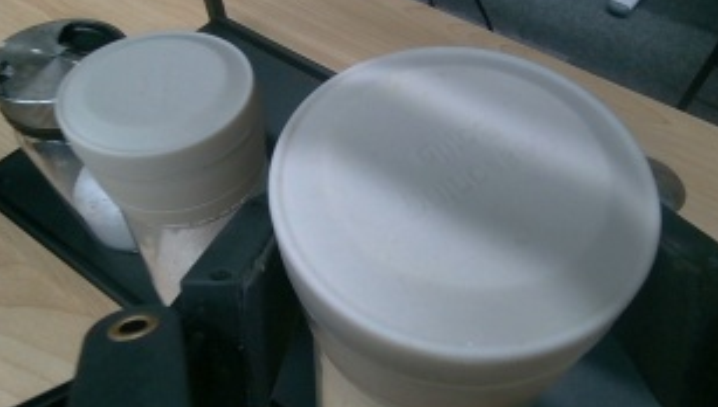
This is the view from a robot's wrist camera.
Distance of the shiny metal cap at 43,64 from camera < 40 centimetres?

yes

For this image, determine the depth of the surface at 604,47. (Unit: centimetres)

Looks like 142.9 centimetres.

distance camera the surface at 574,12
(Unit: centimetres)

I'd say 152.3 centimetres.

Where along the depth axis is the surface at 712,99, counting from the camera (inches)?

Depth: 49.5 inches.

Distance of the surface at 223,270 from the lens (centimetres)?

Roughly 7.3 centimetres from the viewpoint.

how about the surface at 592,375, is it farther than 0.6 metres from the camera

no

